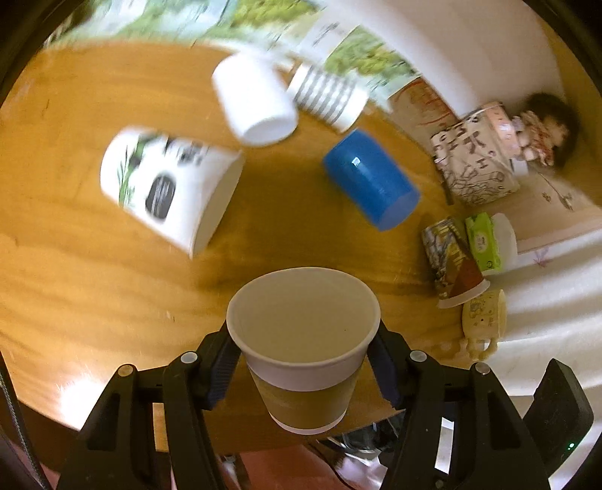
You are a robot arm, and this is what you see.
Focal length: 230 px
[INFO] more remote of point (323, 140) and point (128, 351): point (323, 140)
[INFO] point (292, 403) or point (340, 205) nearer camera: point (292, 403)
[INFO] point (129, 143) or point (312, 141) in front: point (129, 143)
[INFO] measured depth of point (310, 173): 9.1 inches
